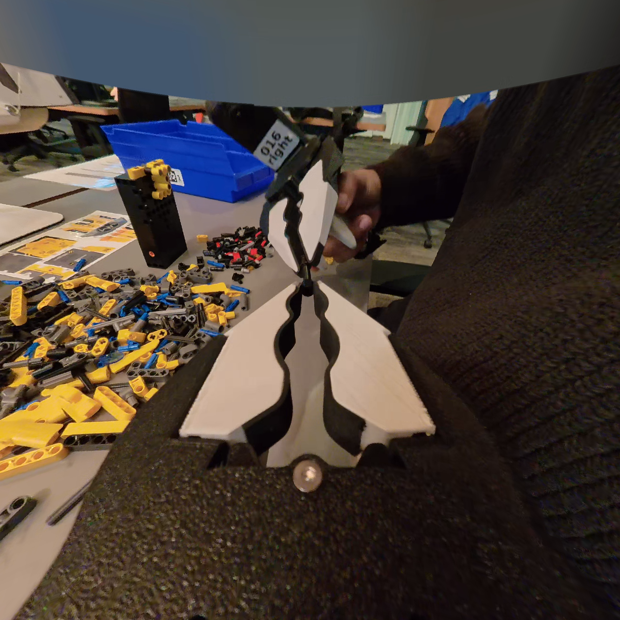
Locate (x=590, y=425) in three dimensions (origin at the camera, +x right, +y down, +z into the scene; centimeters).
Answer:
(9.1, 3.8, 8.5)

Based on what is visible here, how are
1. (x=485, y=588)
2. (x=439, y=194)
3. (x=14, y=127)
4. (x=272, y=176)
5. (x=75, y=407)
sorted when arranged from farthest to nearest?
(x=272, y=176) → (x=14, y=127) → (x=439, y=194) → (x=75, y=407) → (x=485, y=588)

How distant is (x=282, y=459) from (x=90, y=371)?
16.3 centimetres

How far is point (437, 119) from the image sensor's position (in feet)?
7.21

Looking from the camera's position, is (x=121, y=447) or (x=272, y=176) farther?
(x=272, y=176)

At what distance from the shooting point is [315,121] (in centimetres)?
147.7

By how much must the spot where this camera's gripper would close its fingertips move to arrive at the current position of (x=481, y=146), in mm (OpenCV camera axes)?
(125, -104, 36)

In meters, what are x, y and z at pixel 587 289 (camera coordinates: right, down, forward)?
(0.107, -0.008, 0.100)

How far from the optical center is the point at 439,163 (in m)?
0.30

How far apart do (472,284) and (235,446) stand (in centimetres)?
16.8

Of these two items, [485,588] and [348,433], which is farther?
[348,433]

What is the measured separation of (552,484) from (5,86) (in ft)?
2.06

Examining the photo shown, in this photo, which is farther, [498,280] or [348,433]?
[498,280]

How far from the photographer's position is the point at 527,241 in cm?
13.4

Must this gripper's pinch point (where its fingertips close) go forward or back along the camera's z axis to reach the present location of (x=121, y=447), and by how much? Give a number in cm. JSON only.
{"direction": "back", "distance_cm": 9.2}

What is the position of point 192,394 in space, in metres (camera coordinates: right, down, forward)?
(-0.033, 0.024, 0.073)

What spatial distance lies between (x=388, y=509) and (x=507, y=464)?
99 millimetres

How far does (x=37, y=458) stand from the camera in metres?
0.16

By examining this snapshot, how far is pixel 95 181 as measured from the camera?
0.57 meters

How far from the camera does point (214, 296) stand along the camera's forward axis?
281 mm

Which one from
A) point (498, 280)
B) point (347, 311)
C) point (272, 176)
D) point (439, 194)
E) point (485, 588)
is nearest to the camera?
point (485, 588)

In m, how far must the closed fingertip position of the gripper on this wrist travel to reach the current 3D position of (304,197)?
0.08

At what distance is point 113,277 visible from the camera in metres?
0.30

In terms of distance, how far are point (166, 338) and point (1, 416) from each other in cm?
10.6

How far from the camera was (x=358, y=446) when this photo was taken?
0.07 m

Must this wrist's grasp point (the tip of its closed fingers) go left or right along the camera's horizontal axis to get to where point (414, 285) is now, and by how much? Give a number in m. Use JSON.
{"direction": "right", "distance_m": 0.179}

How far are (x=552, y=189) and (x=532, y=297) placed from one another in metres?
0.06
